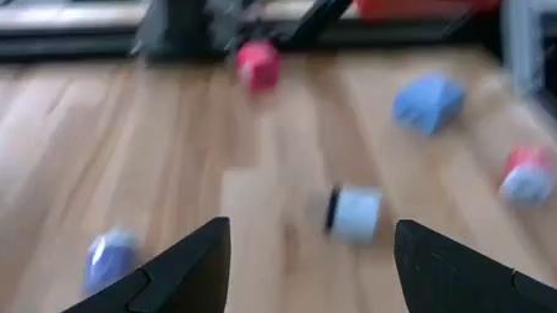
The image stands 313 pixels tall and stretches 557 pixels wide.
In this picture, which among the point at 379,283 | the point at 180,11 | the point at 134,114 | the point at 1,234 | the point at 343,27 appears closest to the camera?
the point at 379,283

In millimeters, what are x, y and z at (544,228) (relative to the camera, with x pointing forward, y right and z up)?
(293, 196, -53)

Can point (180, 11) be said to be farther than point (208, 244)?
Yes

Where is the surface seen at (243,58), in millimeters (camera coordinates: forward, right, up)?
(434, -38, 104)

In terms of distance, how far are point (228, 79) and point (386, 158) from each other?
0.204 metres

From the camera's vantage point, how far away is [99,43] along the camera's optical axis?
49.5 cm

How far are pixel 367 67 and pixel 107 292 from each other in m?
0.450

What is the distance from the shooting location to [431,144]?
368 mm

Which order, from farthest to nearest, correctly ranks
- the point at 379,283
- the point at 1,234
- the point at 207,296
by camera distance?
the point at 1,234 > the point at 379,283 > the point at 207,296

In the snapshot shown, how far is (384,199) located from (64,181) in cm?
26.5

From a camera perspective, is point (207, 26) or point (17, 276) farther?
point (207, 26)

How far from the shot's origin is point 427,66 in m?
0.478

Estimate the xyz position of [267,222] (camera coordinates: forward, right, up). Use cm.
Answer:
(30.0, -0.8, -4.9)

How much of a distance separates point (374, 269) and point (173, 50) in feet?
1.132

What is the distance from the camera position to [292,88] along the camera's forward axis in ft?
1.454

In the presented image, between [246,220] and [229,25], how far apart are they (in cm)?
28.8

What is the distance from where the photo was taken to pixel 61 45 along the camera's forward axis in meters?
0.496

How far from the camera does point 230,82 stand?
0.453 m

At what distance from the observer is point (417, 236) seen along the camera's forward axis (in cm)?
9.2

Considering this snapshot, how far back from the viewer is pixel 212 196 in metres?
0.321

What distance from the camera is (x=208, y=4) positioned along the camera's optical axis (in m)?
0.471

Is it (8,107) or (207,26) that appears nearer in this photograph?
(8,107)

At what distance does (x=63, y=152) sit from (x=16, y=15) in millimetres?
333
